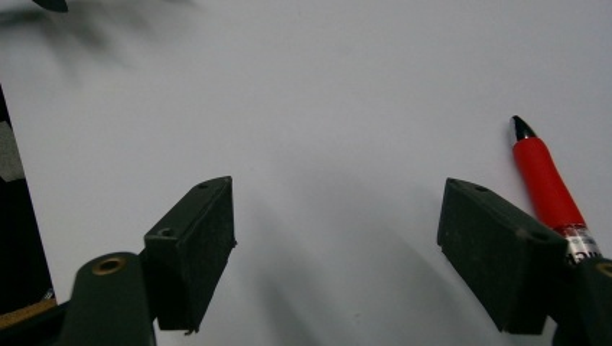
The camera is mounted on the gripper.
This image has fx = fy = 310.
- The red pen located at [544, 180] is how far from the point at [45, 129]? In millimetres, please.
- approx 259 millimeters
- From where the camera stands, is the point at [186, 35] or the red pen located at [544, 180] closer?
- The red pen located at [544, 180], I think.
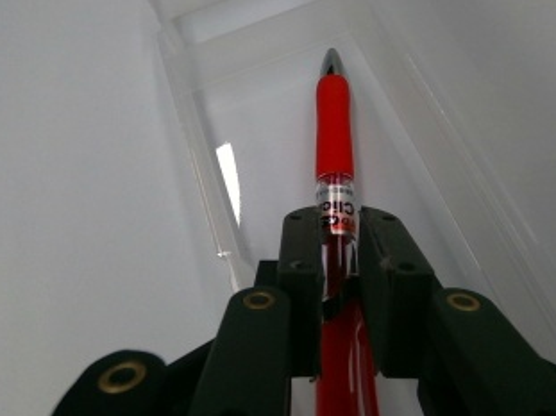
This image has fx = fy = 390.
- The point at [151, 158] is how far from the red pen located at [333, 145]? In millimetres, please.
- approx 76 millimeters
- From where the camera stands, is the point at [395, 266] or the point at [530, 218] closer?
- The point at [395, 266], I think.
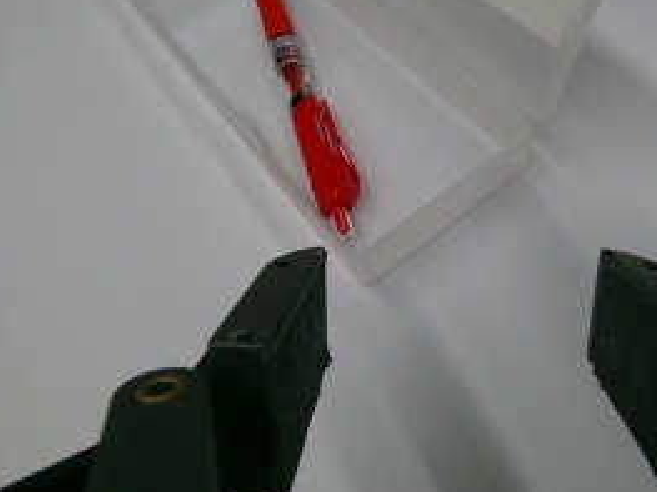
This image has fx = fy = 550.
- The tray located at [303, 108] is how far from the point at [468, 121]? In millimetres, please.
- approx 59 millimeters
- From where the camera stands, is the point at [246, 355] or the point at [166, 265] closer?
- The point at [246, 355], I think.
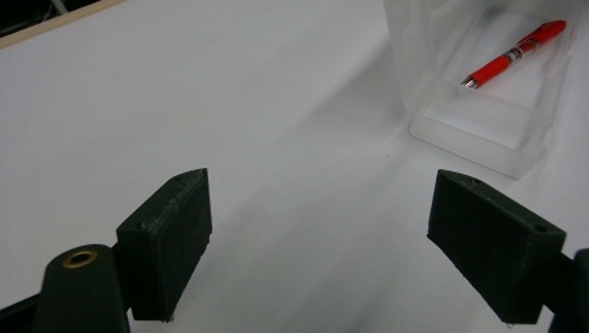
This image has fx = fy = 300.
- The case located at [479, 131] is how far from the pen located at [518, 53]? In millimetres, please.
- approx 91 millimeters
- From where the camera stands, is the pen located at [518, 53] or the point at [117, 185] closer?
- The point at [117, 185], I think.
